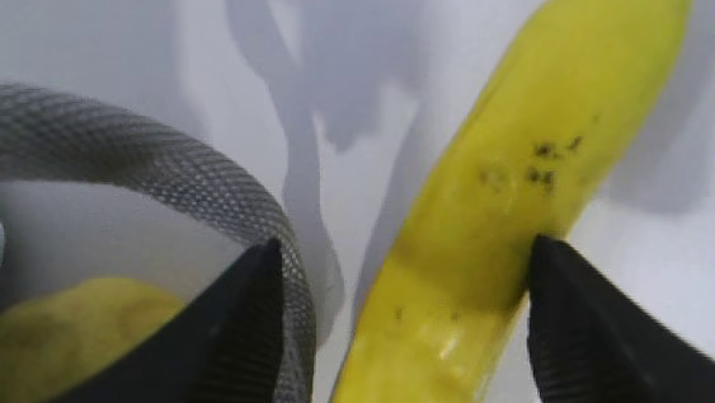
Operator: Do we move right or left to line up with the pear near <64, 331>?
(A) right (B) left
Robot: (B) left
Operator: Does the robot need to move its hand up or down, as its camera sees things, to point at the pear near <64, 331>?
(A) up (B) down
Robot: (B) down
Operator: Give me the depth of the pear near <64, 331>.
(A) 148 millimeters (B) 95 millimeters
Robot: (A) 148 millimeters
